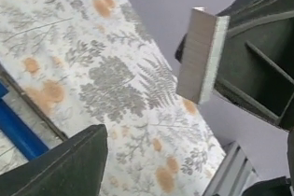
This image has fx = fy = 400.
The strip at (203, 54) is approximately 0.6 inches in width.
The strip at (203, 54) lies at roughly 6.0 inches from the camera.
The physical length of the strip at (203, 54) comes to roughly 1.4 inches.
